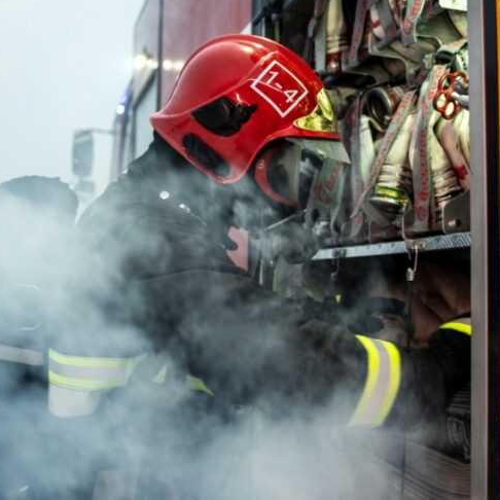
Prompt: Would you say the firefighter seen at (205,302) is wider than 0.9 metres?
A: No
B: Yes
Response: A

